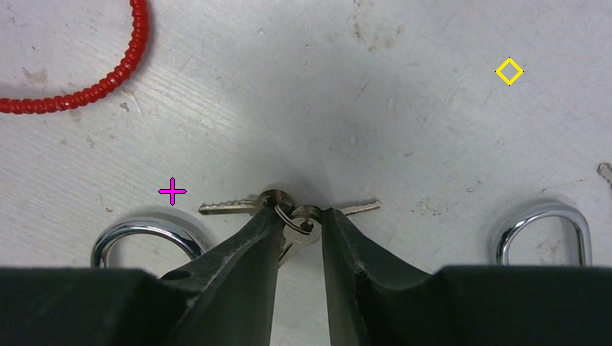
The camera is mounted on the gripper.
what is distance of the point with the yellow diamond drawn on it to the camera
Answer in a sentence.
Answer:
The range from the camera to the point with the yellow diamond drawn on it is 0.132 m.
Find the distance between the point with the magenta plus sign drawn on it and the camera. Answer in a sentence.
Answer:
From the lens, the point with the magenta plus sign drawn on it is about 0.146 m away.
